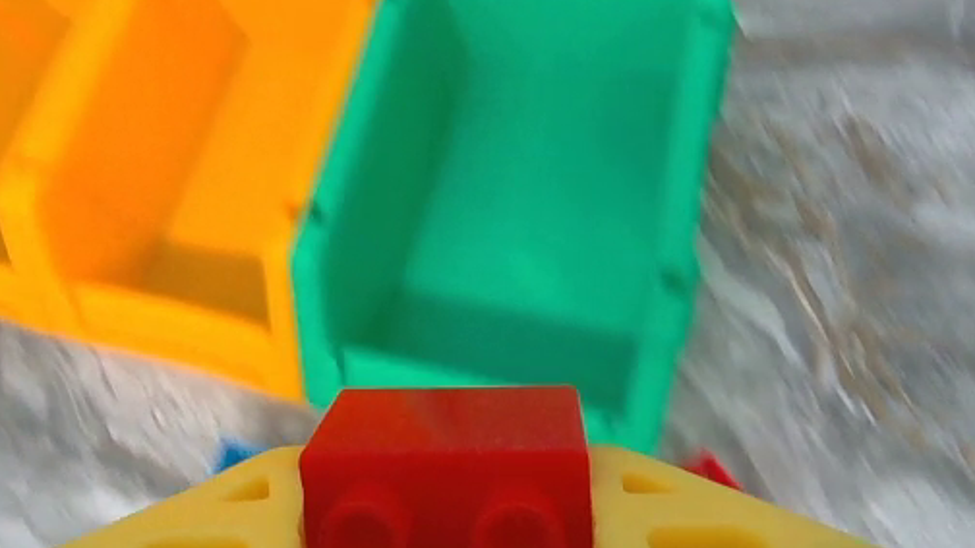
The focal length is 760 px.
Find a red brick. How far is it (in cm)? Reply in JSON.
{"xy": [442, 514], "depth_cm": 7.2}
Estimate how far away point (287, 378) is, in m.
0.27
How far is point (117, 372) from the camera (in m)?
0.34
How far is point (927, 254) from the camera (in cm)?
26.8
